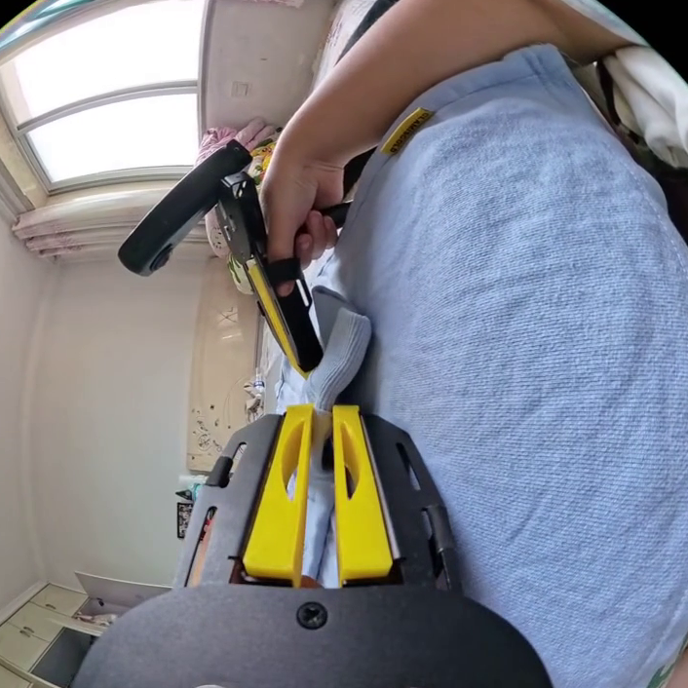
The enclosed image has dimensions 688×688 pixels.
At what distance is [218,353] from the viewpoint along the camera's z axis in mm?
2873

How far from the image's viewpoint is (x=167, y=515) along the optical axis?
2.163m

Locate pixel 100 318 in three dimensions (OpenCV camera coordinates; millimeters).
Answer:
(-2896, -478, 2516)

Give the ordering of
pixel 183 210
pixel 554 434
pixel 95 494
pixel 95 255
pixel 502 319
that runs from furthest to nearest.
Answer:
pixel 95 255
pixel 95 494
pixel 183 210
pixel 502 319
pixel 554 434

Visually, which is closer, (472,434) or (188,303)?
(472,434)

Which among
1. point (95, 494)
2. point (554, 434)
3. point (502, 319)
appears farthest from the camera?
point (95, 494)

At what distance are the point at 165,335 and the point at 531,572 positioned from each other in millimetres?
3446

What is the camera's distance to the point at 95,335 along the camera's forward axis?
2430mm

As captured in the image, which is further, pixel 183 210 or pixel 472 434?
pixel 183 210

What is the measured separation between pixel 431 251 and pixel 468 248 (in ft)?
0.096

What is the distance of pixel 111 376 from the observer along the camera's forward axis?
2.391m

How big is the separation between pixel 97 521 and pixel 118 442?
39.93 inches

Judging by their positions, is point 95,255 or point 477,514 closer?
point 477,514

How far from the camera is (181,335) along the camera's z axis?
2834mm

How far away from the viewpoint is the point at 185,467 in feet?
7.946

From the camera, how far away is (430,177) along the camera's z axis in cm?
17.6

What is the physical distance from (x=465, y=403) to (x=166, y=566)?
142.38 inches

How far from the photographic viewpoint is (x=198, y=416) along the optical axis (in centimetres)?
261.9

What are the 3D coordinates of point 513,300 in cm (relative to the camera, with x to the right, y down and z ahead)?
(8.3, -2.4, 12.2)

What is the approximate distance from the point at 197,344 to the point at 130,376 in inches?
34.71

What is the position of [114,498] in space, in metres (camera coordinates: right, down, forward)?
(-2.537, 1.572, 1.982)

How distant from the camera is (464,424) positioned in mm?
131

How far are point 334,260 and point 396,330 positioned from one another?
192 millimetres
